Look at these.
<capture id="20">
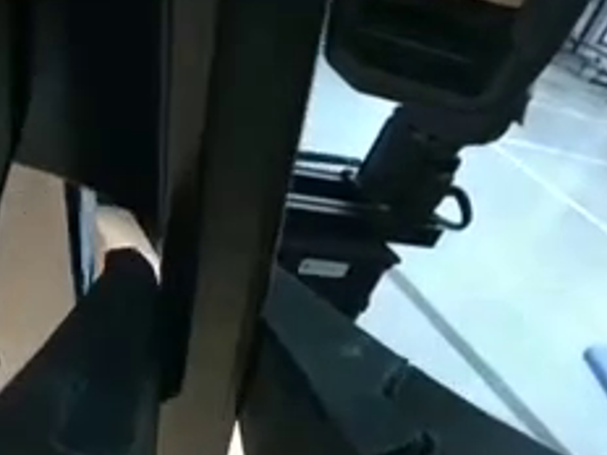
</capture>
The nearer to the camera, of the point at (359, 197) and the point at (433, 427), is the point at (433, 427).
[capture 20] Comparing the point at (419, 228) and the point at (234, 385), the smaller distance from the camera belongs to the point at (234, 385).
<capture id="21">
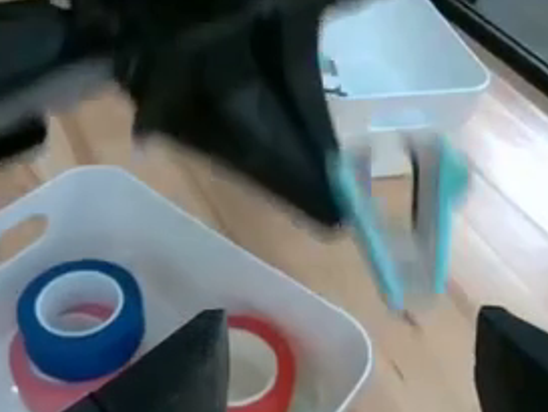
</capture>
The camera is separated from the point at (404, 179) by 50 centimetres.
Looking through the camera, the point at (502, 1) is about 274 centimetres away.
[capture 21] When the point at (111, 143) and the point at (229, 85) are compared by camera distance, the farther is the point at (111, 143).
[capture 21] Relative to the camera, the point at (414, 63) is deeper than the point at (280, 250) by 12 centimetres.
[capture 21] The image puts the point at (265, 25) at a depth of 21 centimetres.
